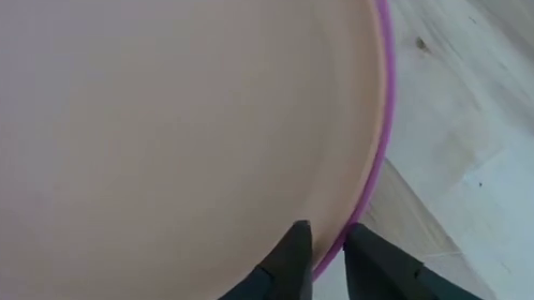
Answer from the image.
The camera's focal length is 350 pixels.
(1) If I wanted my jaws lined up with the plate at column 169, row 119, how far would I slide sideways (mm)? Reply in plain English.
Solution: 69 millimetres left.
(2) Would the hand remain short of the plate following a 100 millimetres forward move along its axis? (Y/N)
Solution: N
(3) Do the fingers need to come up or go down in the wrist cam's view to aim at the plate? Reply in plain English.
Solution: Up, toward the plate.
